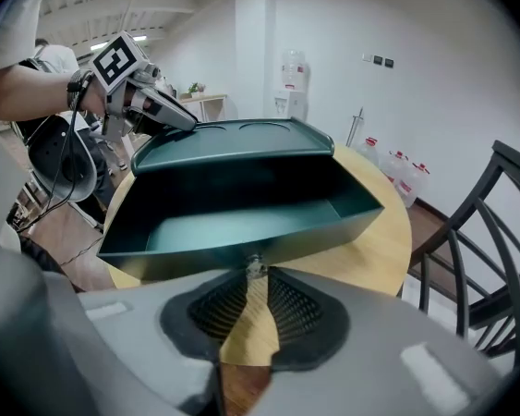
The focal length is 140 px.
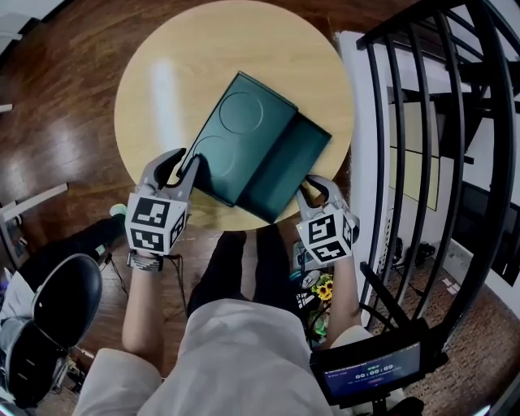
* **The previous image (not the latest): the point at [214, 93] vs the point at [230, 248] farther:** the point at [214, 93]
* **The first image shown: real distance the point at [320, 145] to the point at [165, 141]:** 21.1 centimeters
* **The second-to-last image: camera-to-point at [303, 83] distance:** 123.2 centimeters
